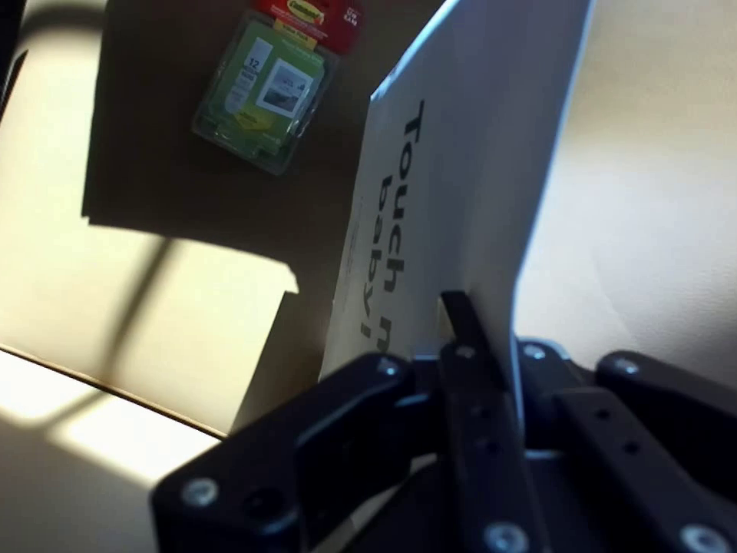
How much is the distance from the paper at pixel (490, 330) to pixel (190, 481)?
Just about 3.2 inches.
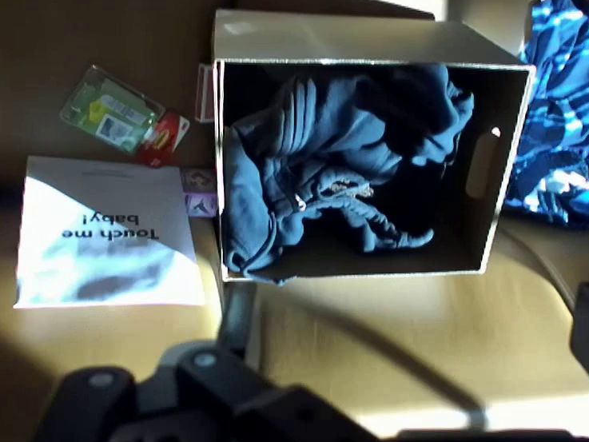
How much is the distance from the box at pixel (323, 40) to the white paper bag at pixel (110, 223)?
Just about 15.6 inches.
